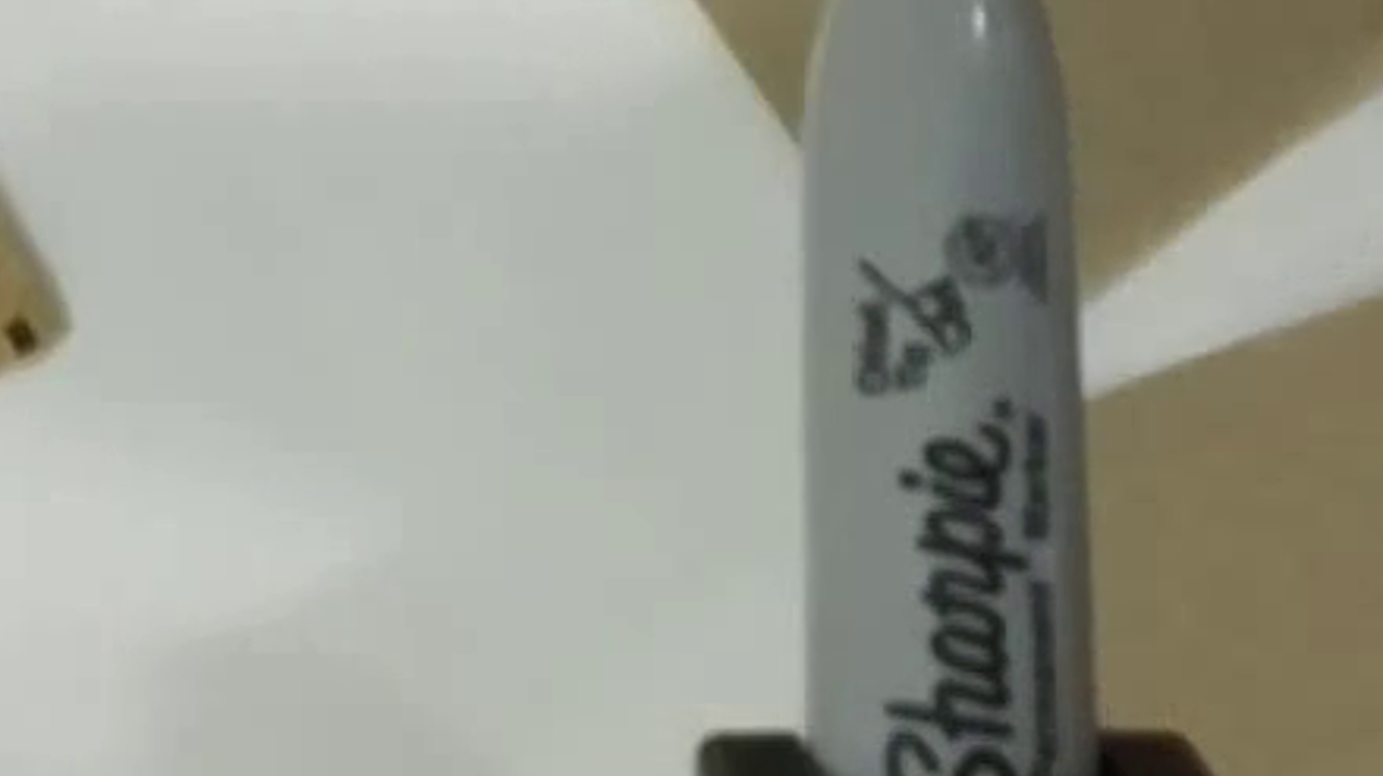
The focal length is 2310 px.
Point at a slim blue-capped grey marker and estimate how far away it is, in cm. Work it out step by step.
Pixel: (957, 727)
Endpoints: (808, 660), (1087, 646)
Span in pixels = sqrt((1087 - 808)**2 + (660 - 646)**2) = 279 px
True span ~ 2.1 cm
Depth = focal length * true span / span in pixels = 2310 * 2.1 / 279 = 17.4 cm
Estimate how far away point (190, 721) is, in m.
0.343
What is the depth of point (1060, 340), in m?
0.176
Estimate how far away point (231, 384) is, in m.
0.328
